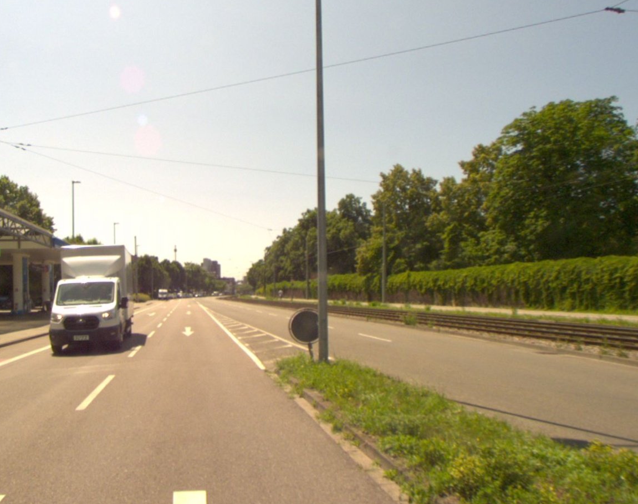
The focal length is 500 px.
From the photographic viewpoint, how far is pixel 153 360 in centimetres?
1190

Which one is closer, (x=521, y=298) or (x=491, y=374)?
(x=491, y=374)

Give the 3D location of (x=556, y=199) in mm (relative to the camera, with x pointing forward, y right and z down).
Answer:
(38625, 14577, -3135)

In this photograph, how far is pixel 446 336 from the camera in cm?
1890

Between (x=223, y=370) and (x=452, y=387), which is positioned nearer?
(x=452, y=387)

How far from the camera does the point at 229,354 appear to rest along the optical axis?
13.0m

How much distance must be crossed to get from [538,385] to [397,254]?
47753 millimetres

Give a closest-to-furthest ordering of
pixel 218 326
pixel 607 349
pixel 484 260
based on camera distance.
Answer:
pixel 607 349, pixel 218 326, pixel 484 260

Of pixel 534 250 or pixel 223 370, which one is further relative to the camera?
pixel 534 250

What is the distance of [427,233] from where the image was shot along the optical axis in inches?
2291

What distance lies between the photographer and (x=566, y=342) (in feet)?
54.6

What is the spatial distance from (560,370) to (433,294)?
35.9m

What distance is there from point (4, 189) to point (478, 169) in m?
53.4

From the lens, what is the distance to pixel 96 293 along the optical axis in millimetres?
15354

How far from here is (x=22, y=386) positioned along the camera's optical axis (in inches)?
327

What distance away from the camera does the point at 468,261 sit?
50706 millimetres

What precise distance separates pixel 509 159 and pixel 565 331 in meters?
23.0

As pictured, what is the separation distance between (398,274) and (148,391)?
47.4 m

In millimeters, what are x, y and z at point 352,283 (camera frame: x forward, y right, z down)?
(65814, 3299, 4067)

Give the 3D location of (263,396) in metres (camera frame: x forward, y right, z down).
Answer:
(7.78, -0.91, 2.26)

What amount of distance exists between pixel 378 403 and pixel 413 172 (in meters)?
57.6

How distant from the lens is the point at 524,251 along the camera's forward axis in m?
43.8

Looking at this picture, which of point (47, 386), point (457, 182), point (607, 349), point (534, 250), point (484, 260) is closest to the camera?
point (47, 386)
